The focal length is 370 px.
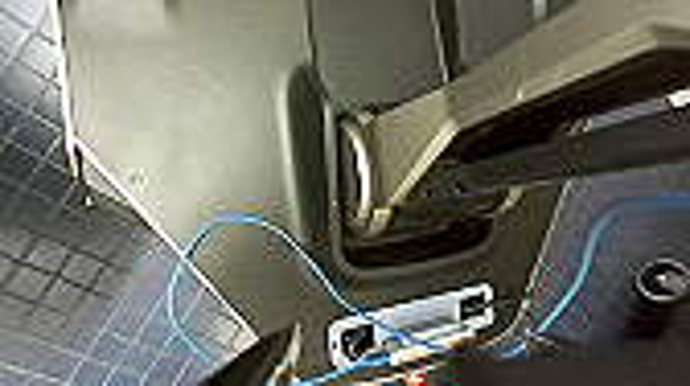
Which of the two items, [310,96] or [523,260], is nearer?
[310,96]

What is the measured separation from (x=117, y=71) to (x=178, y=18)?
0.074 metres

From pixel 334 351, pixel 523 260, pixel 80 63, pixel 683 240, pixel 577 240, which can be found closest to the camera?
pixel 80 63

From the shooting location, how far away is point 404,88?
1.467 ft

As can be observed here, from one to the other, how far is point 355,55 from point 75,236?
0.518m

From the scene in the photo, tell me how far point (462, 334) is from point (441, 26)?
0.378 meters

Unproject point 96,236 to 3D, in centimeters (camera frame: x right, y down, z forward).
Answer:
(-39.5, 5.4, 59.6)

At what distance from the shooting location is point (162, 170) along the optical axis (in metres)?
0.334

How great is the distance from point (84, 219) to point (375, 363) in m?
0.508

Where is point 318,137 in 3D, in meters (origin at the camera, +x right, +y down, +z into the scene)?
(-0.020, -0.062, 0.352)

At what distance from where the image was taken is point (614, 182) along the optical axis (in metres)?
1.019

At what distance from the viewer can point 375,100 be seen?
433 millimetres

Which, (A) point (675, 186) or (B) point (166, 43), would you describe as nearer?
(B) point (166, 43)

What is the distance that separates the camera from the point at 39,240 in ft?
1.867

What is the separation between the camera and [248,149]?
36.0 centimetres

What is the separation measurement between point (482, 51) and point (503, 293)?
1.017 ft

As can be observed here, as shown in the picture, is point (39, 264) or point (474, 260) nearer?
point (474, 260)

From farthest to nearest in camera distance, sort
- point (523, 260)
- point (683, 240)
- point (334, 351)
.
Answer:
point (683, 240) → point (523, 260) → point (334, 351)

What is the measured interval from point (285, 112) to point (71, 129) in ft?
0.606

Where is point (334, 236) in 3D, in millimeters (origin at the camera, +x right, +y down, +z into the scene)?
(-5, 33, 361)

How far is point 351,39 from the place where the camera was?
1.399ft

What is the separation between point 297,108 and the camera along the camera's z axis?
0.366m

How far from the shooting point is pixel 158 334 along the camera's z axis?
2.148 ft
